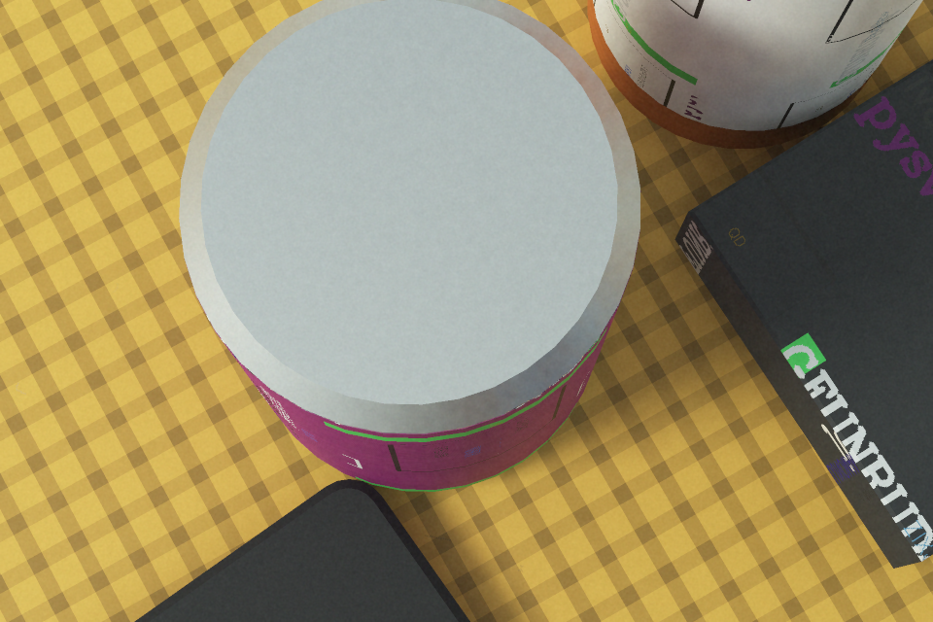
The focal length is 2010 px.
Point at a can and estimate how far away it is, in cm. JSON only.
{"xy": [412, 232], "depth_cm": 31.6}
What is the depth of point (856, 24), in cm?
35.4
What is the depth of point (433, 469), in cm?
37.0
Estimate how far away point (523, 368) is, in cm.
31.2
